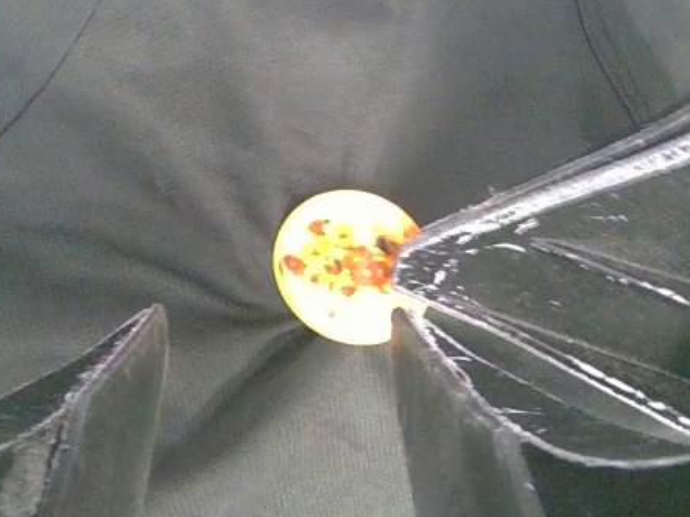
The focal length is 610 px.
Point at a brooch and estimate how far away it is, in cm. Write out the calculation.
Location: (345, 268)
Endpoints: (325, 336), (356, 190)
Size in pixels = sqrt((356 - 325)^2 + (336 - 190)^2) = 149 px
Real size: about 4.2 cm
Distance = focal length * real size / size in pixels = 610 * 4.2 / 149 = 17.2 cm
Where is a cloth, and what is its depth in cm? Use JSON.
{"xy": [249, 58], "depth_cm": 16.2}
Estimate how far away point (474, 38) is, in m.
0.174
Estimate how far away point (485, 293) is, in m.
0.138
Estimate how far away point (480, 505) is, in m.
0.084
